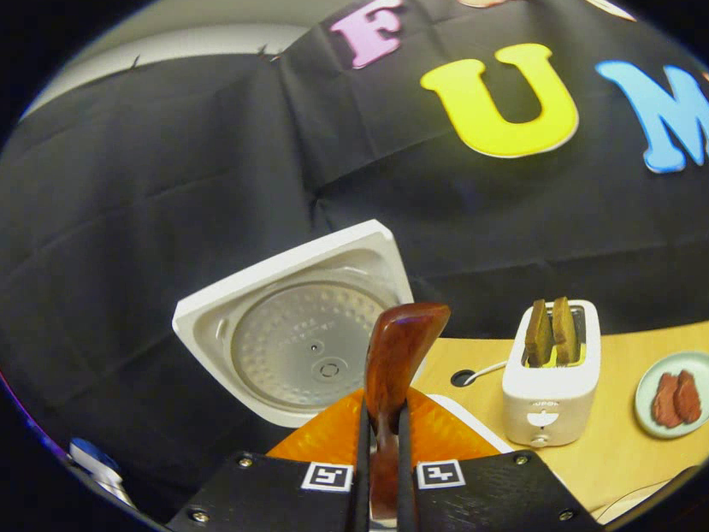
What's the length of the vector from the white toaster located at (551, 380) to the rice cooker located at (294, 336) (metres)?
Roughly 0.295 metres.

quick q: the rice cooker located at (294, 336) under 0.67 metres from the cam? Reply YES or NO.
YES.

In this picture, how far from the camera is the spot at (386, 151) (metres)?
Roughly 0.659 metres.

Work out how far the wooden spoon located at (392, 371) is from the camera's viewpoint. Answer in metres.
Roughly 0.095 metres.

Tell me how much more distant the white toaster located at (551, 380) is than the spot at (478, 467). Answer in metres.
Roughly 0.173 metres.

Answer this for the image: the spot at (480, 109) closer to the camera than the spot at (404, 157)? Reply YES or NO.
YES.

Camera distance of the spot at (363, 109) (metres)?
Roughly 0.645 metres.

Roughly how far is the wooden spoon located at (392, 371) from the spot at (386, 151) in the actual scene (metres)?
Roughly 0.685 metres.

